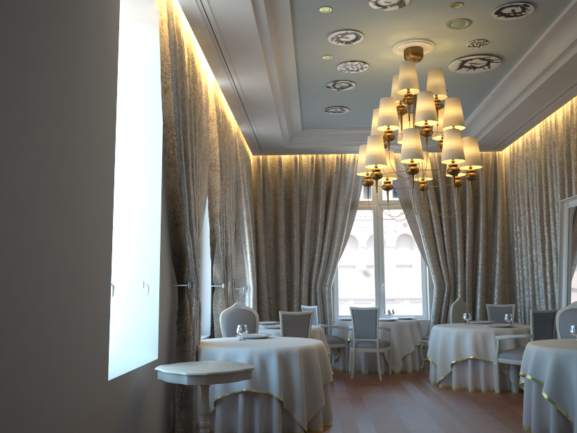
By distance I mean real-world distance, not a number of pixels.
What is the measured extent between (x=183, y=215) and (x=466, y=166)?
3395 mm

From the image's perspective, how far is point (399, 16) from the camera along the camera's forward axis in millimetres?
6632

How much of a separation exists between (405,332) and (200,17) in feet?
21.3

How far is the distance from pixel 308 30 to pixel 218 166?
2199 mm

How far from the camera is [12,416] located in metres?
2.97

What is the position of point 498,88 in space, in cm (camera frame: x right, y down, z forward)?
(306, -187, 893)

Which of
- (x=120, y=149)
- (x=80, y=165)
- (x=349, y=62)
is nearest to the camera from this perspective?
(x=80, y=165)

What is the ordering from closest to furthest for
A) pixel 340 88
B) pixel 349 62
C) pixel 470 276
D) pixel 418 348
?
pixel 349 62
pixel 340 88
pixel 418 348
pixel 470 276

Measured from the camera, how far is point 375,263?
12444mm

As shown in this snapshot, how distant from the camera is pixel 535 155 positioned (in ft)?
34.6

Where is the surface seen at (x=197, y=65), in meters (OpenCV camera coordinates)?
(-1.08, -1.80, 7.30)

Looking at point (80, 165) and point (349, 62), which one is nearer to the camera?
point (80, 165)

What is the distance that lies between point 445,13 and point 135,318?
4.50 metres

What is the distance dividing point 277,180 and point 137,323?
6906mm

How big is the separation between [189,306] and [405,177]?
7.04 metres

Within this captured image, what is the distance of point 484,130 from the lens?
423 inches

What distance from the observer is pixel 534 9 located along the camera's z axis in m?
6.49

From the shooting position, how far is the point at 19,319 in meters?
3.05

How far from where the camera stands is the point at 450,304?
1180 centimetres

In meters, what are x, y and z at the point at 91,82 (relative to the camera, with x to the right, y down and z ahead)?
(-1.30, -0.89, 4.05)

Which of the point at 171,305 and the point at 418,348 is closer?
the point at 171,305

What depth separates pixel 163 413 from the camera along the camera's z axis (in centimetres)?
586

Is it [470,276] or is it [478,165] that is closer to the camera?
[478,165]
